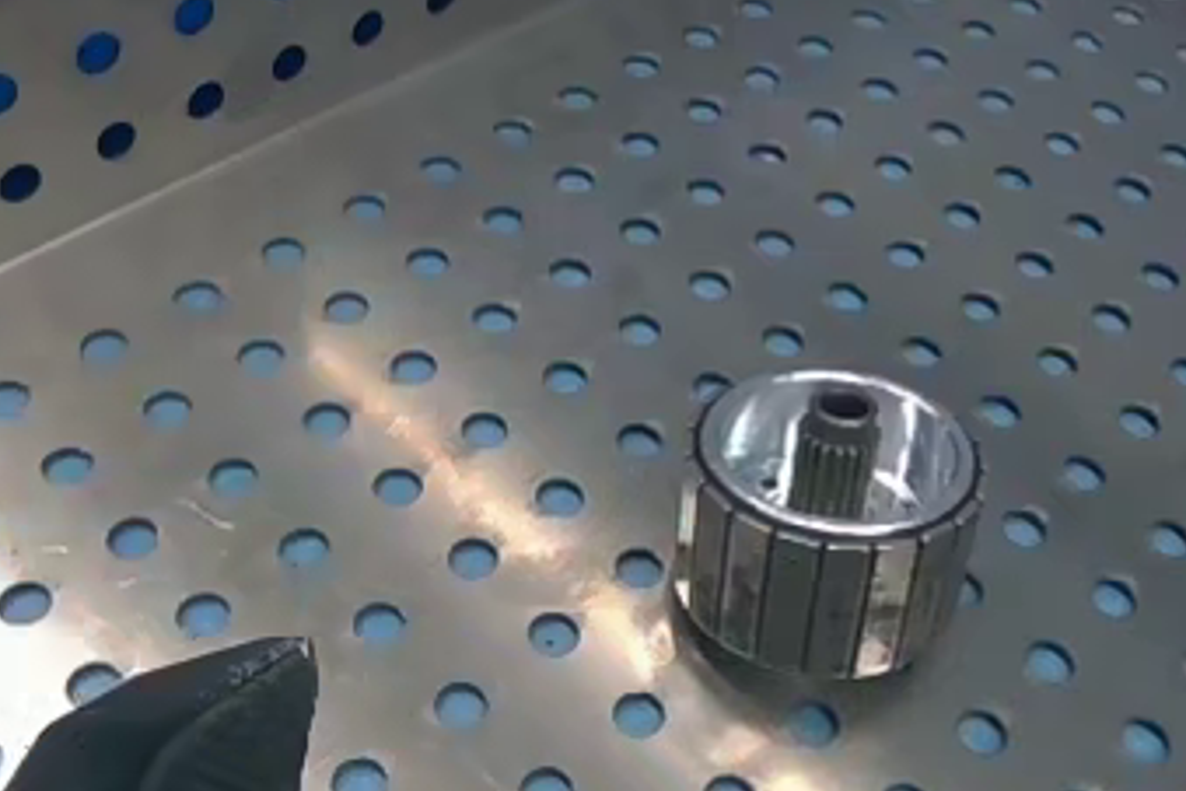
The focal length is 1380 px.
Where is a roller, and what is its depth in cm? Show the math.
Pixel: (830, 526)
Edge pixels: (685, 502), (968, 549)
Apparent size = √((968 - 685)² + (549 - 502)²) = 287 px
Actual size ≈ 3.7 cm
Distance from the camera = focal length × actual size / apparent size = 1380 × 3.7 / 287 = 17.8 cm
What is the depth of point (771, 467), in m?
0.184
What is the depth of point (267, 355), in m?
0.217
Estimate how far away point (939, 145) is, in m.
0.270
